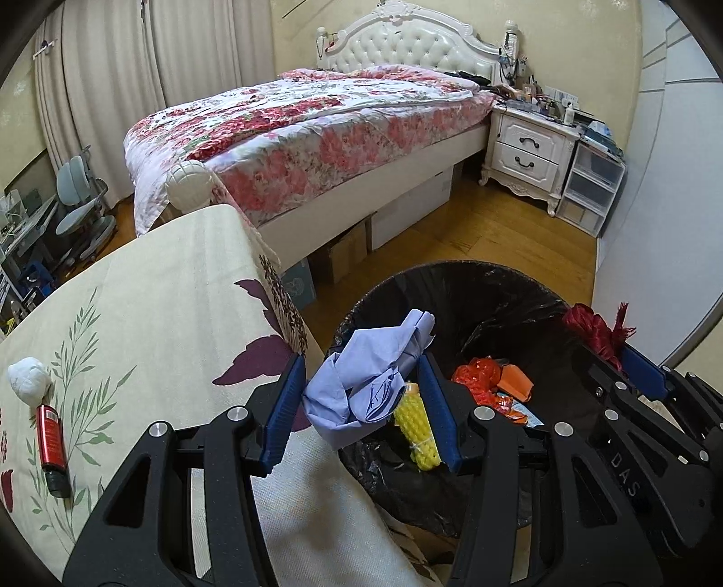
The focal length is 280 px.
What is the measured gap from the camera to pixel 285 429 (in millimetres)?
87

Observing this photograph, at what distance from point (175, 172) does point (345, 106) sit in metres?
0.528

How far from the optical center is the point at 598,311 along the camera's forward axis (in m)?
0.795

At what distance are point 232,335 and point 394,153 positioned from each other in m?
0.882

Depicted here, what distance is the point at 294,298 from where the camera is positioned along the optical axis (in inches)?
36.28

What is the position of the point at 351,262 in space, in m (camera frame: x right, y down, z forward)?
(-0.044, -0.115, 1.081)

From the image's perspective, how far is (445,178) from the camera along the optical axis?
131.8 centimetres

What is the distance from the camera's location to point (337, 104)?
0.688 m

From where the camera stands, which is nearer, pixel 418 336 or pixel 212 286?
pixel 418 336

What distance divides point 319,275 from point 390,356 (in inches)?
37.83

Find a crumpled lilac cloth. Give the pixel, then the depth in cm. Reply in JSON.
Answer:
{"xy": [362, 375], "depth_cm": 10.4}

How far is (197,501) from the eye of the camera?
0.091m

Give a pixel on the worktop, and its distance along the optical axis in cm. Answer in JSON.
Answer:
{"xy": [158, 294], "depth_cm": 18.7}

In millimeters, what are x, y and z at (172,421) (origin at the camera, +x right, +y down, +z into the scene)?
(-108, 74, 119)

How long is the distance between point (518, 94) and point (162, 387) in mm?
2030

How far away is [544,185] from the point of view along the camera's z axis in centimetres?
131.0

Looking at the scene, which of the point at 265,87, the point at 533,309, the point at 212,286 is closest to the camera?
the point at 212,286

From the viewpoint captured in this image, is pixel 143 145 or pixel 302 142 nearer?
pixel 302 142

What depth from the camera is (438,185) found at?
4.266 feet
